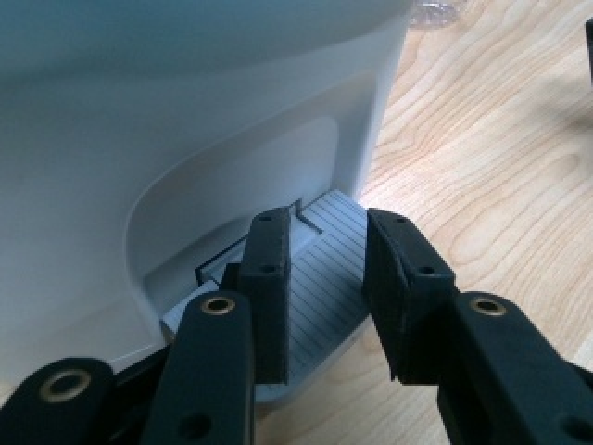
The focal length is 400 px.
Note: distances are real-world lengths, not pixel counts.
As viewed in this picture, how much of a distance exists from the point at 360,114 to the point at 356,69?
0.021 m

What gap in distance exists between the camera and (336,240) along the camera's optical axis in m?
0.109

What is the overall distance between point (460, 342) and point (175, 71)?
0.062 meters

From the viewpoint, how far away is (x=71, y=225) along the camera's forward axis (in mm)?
66

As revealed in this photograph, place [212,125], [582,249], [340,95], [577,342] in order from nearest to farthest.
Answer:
[212,125], [340,95], [577,342], [582,249]

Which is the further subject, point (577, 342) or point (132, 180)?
point (577, 342)

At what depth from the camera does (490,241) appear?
16.1 cm

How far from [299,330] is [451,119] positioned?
0.559 ft

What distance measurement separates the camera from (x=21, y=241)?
0.207ft

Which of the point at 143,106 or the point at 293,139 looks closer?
the point at 143,106

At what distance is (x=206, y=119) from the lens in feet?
0.236

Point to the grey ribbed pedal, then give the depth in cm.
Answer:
(327, 288), 9.9 cm

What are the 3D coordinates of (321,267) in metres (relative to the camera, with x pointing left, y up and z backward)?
(-0.006, -0.011, -0.102)

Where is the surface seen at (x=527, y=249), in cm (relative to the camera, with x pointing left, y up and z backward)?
(-9.1, -1.1, -15.9)

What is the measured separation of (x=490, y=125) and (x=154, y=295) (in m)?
0.198

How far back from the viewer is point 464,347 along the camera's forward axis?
0.063m

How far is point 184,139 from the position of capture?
7.1 centimetres

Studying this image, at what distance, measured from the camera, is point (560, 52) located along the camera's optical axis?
0.911 ft
